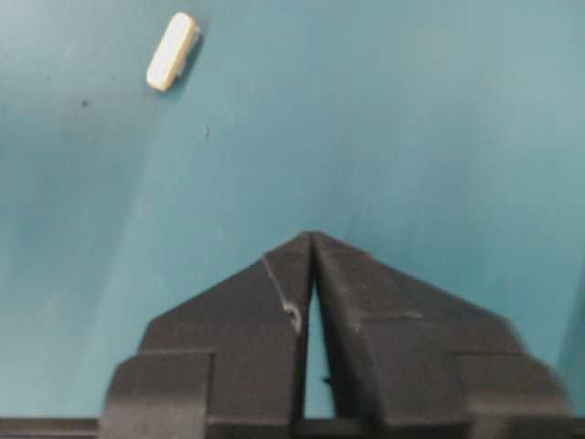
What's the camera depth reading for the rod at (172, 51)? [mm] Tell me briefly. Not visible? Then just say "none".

It's roughly 189 millimeters from the lens.

